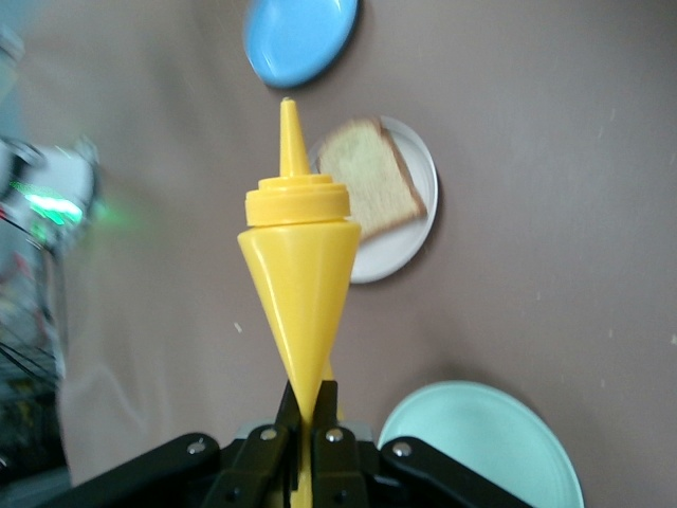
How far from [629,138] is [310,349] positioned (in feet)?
1.334

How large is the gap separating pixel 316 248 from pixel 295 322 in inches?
1.03

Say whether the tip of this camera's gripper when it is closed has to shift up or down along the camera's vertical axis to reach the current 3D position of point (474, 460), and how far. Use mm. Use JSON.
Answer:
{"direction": "down", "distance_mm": 150}

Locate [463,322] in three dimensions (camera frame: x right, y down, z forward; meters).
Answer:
(0.133, 0.072, 0.445)

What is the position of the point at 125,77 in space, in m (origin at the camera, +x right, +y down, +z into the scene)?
(-0.460, -0.380, 0.865)

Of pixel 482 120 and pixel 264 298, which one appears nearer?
pixel 264 298

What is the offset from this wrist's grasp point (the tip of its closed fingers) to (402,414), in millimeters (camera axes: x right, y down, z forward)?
(78, 113, 281)

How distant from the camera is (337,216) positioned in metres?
0.142

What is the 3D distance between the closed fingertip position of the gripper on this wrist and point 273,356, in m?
0.423

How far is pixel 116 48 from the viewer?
0.899 metres

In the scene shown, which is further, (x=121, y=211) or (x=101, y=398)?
(x=121, y=211)

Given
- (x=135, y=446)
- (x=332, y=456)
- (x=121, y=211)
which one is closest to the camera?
(x=332, y=456)

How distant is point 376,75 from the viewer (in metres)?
0.544

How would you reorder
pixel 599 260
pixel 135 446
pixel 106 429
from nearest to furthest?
pixel 599 260, pixel 135 446, pixel 106 429

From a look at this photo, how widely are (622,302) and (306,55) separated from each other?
51.4cm

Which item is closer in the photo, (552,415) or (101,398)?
(552,415)

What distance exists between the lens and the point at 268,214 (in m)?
0.134

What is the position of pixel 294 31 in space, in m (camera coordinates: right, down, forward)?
(-0.071, -0.342, 0.619)

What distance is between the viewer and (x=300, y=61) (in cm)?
60.6

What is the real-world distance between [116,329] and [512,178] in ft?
2.360

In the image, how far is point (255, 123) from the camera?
0.647 m

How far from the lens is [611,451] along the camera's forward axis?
36.4 cm

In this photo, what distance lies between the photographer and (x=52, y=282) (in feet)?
2.963

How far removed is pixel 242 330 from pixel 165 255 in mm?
228

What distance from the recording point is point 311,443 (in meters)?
0.125

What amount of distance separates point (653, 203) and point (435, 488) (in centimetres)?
39.8

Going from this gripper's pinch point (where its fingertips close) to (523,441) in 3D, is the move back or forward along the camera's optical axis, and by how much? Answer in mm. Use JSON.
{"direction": "forward", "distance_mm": 230}
